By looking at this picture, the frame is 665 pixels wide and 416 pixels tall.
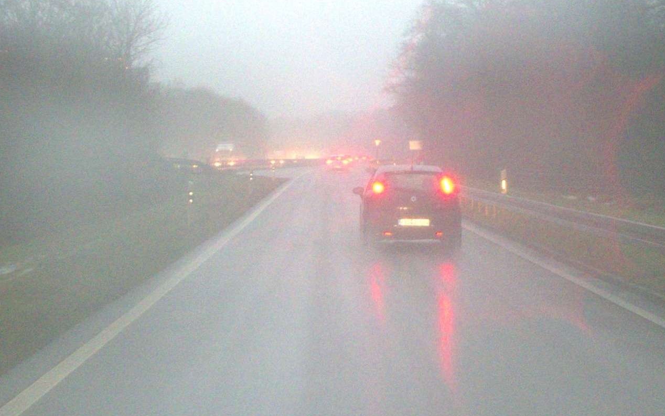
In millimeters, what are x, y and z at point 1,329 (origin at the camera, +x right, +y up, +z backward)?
(-2931, -1061, -15950)

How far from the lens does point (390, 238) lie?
2925 centimetres

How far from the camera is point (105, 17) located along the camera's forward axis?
53.0 m

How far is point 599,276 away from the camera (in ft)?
78.9

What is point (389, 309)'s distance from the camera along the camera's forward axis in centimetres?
2921

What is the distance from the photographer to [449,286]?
2922 cm

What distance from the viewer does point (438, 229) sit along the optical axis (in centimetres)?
2911

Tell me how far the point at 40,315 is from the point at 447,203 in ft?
41.4

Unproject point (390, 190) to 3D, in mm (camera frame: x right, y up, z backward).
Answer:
(947, 274, -29266)

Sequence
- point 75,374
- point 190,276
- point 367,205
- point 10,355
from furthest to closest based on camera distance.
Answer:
point 367,205 > point 190,276 > point 10,355 > point 75,374

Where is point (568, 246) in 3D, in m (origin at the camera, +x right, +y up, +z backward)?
(3.93, -0.64, -29.94)

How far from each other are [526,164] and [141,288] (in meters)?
20.7

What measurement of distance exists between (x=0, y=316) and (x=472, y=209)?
13394 mm

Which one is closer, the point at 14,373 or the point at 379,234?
the point at 14,373

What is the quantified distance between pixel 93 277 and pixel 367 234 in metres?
7.54

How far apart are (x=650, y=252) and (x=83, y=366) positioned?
49.0ft

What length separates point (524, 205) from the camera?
133 feet

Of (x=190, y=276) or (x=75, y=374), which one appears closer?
(x=75, y=374)

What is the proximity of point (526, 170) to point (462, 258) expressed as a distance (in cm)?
1154

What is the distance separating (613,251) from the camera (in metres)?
27.2

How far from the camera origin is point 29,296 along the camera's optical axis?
19524 mm

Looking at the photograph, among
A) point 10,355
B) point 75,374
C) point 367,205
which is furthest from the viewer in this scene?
point 367,205

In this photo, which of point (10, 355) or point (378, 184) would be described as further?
point (378, 184)
